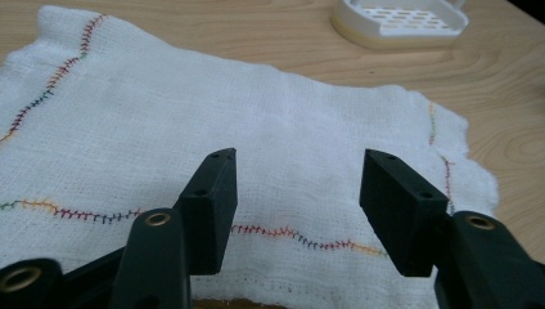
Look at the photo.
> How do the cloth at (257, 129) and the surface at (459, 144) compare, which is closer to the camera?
cloth at (257, 129)
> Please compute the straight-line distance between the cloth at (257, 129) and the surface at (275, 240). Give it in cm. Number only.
6.2
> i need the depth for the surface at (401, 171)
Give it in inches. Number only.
3.2
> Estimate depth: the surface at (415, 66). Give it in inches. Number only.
9.9
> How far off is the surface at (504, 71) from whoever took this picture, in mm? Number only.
289
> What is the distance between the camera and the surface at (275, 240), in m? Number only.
0.123
